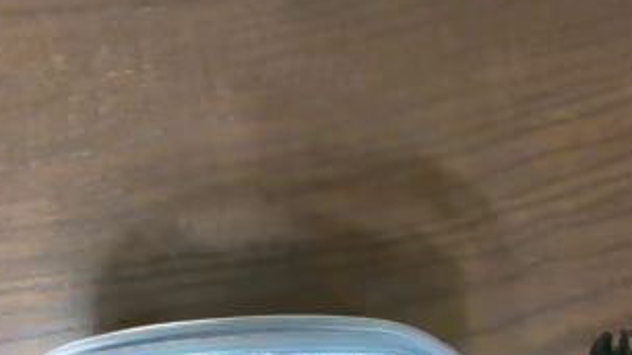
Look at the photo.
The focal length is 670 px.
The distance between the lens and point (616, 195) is 28 cm.
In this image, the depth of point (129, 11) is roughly 26 cm.
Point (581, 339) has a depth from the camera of 28 cm.
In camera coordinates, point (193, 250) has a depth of 26 cm.
